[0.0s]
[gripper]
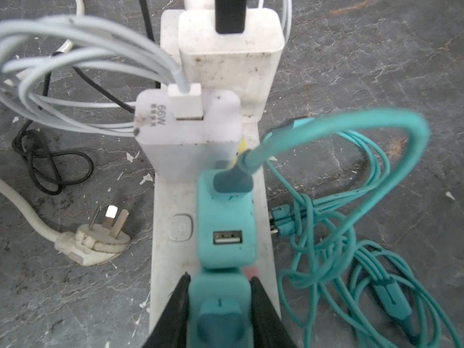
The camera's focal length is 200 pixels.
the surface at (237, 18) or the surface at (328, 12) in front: The surface at (237, 18).
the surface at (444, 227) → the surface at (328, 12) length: 24 cm.
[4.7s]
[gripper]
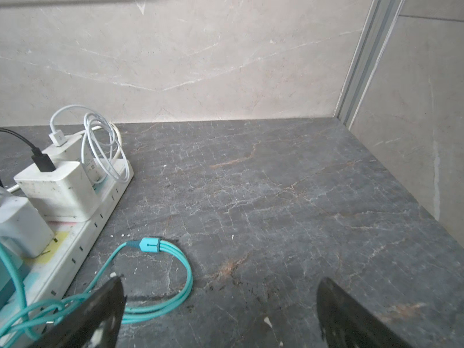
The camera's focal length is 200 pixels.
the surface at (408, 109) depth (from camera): 35 cm.
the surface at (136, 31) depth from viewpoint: 38 cm.
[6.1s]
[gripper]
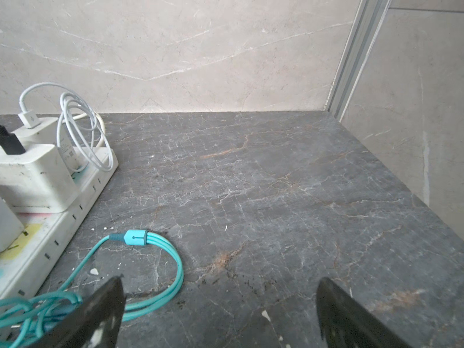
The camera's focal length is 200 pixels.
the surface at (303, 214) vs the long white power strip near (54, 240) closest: The long white power strip near (54, 240).
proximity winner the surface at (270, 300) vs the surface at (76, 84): The surface at (270, 300).
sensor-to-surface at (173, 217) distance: 23 cm.
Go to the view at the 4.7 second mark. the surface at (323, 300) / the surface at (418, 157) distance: 36 cm.
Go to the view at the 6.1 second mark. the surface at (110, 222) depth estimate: 22 cm.
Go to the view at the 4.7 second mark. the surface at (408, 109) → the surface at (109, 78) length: 59 cm.
